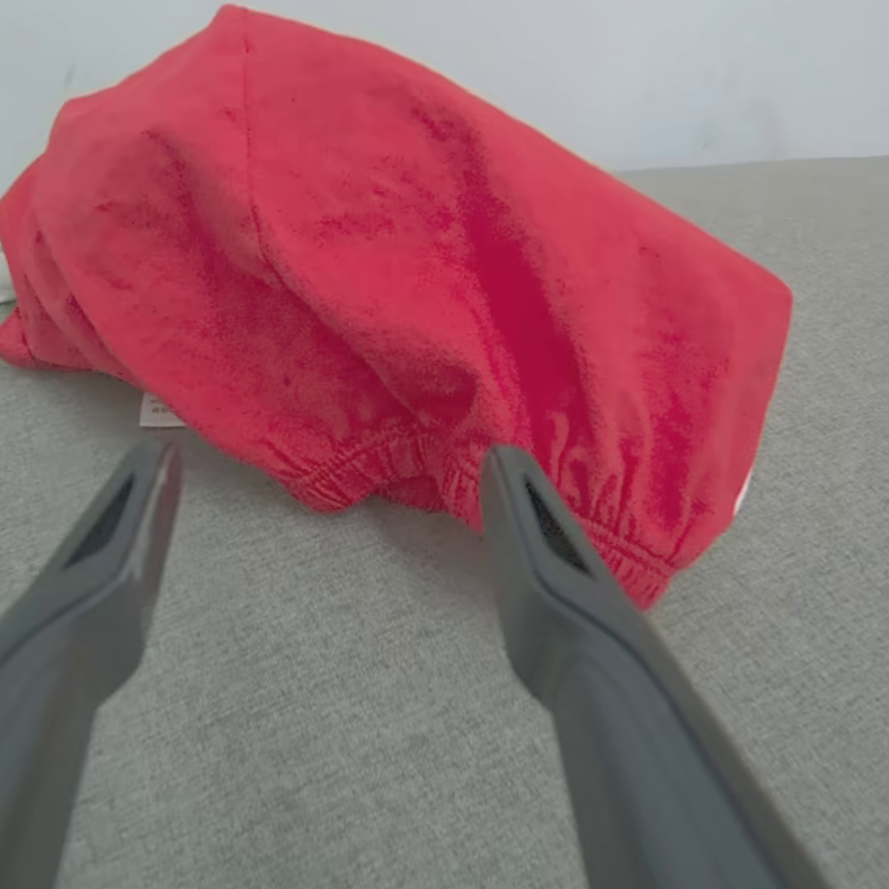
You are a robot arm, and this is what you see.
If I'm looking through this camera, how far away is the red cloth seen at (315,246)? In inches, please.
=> That's 7.0 in.
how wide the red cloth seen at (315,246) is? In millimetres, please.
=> I'd estimate 112 mm.
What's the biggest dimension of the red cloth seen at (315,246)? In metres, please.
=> That's around 0.204 m.
